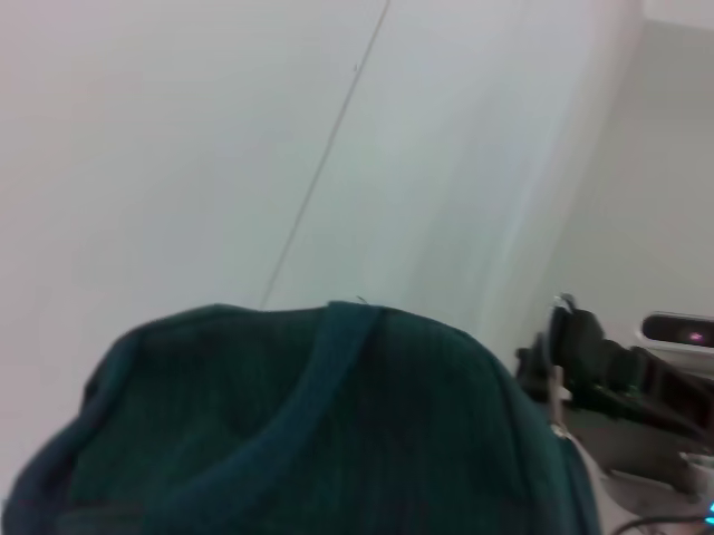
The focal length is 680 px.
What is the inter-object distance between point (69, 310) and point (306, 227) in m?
0.265

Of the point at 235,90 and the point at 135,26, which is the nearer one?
the point at 135,26

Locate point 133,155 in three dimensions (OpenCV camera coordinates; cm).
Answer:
(-15.1, -8.1, 47.8)

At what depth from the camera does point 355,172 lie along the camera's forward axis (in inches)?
28.51

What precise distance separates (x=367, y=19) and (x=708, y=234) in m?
1.025

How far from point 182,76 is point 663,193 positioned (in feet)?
3.953

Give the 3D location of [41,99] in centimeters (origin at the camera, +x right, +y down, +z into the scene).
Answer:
(-18.4, -10.3, 41.2)

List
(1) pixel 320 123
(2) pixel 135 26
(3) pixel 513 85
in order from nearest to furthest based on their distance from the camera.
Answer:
(2) pixel 135 26 < (1) pixel 320 123 < (3) pixel 513 85

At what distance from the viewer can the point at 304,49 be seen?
599 mm

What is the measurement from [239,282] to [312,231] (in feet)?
0.357

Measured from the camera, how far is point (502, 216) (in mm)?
1123

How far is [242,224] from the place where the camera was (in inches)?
23.52

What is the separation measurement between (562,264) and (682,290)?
233 millimetres

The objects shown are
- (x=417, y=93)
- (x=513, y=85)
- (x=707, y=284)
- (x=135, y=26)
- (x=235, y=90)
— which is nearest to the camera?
(x=135, y=26)

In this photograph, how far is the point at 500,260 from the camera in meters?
1.183

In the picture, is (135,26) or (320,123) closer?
(135,26)

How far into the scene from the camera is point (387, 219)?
2.664ft

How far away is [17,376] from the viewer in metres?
0.455

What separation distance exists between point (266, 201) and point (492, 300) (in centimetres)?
70.2

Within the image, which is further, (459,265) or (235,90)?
(459,265)

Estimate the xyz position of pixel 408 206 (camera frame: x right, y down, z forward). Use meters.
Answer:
(0.074, -0.080, 0.849)

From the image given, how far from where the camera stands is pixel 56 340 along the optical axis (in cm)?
47.1

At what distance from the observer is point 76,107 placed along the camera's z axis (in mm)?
432
